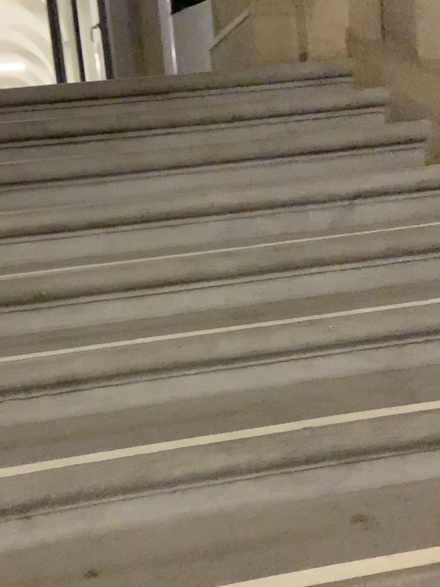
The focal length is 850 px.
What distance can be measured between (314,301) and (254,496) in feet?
2.13

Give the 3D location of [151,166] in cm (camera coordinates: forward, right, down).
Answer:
(274, -22, -41)

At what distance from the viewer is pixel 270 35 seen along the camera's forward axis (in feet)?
12.1

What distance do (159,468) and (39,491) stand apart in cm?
23

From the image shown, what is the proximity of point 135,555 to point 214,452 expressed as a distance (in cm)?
26

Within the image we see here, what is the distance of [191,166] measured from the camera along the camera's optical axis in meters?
2.75

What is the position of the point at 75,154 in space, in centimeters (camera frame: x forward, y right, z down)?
(281, -48, -46)

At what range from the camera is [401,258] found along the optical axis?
2.36 meters

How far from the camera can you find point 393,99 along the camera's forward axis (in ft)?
10.5

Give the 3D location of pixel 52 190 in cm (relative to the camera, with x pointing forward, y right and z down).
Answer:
(257, -51, -31)

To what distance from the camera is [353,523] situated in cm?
157

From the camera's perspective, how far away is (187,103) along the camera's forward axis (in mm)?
3240

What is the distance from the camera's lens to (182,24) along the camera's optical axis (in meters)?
4.85

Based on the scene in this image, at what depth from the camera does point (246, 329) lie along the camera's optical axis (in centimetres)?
200

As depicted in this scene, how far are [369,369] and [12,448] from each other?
32.7 inches

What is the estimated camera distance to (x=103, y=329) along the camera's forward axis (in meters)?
2.05
